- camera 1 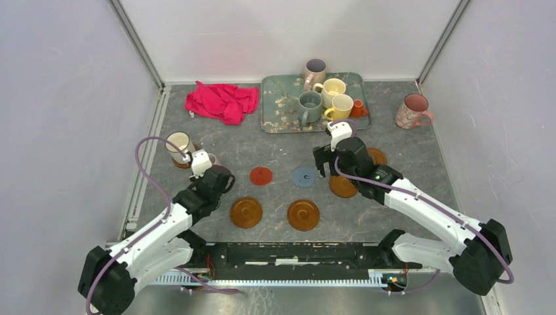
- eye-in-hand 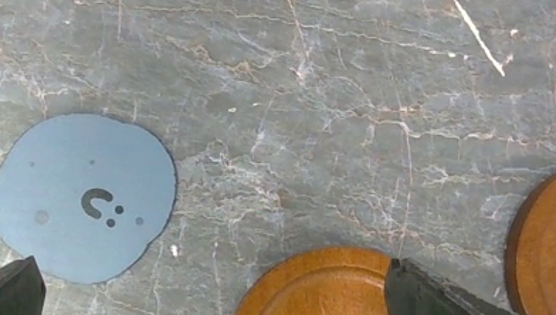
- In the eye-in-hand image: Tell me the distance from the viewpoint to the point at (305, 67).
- about 0.314 meters
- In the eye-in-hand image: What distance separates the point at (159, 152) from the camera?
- about 0.298 meters
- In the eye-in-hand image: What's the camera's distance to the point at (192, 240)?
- about 0.294 meters
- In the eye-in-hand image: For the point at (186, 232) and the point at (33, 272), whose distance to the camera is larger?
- the point at (186, 232)
